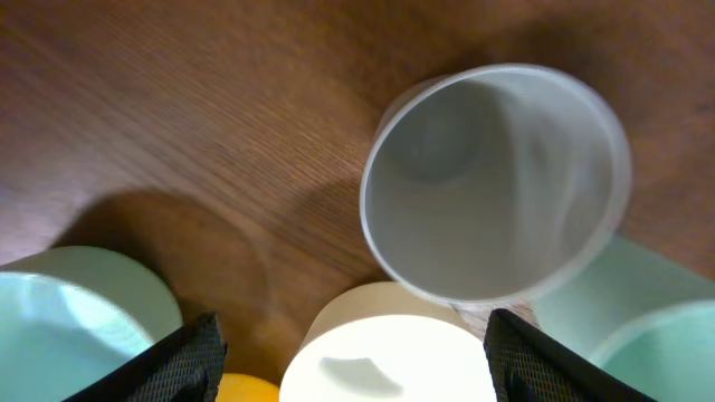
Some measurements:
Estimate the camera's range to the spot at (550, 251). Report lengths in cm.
Estimated at 12.0 cm.

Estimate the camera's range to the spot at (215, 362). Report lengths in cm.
Estimated at 9.1 cm.

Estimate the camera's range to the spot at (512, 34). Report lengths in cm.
Estimated at 16.7 cm.

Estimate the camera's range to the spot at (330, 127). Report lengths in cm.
Estimated at 18.3 cm.

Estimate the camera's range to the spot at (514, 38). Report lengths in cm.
Estimated at 16.8 cm.

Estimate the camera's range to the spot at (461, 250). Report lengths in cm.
Estimated at 13.8 cm.

